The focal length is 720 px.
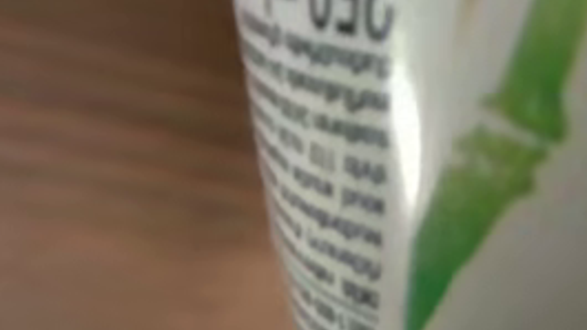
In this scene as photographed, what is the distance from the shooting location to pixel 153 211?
0.20 meters

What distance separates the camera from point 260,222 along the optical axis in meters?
0.20

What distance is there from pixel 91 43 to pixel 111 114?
1.7 cm

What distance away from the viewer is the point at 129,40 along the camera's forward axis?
18.3 centimetres

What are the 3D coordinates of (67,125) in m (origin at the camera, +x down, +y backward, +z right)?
(-0.009, -0.191, -0.053)

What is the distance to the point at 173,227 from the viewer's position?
0.650 ft

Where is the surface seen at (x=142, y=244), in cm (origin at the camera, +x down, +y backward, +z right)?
(2.1, -20.0, -3.8)

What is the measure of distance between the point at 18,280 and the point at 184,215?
0.05 metres

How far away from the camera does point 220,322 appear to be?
20.6cm

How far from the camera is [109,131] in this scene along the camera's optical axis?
191mm

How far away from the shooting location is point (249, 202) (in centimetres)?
19.4

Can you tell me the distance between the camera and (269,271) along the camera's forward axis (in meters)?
0.20

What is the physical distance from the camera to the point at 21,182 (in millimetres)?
197

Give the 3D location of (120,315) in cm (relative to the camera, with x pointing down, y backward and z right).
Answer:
(4.1, -20.8, -4.6)
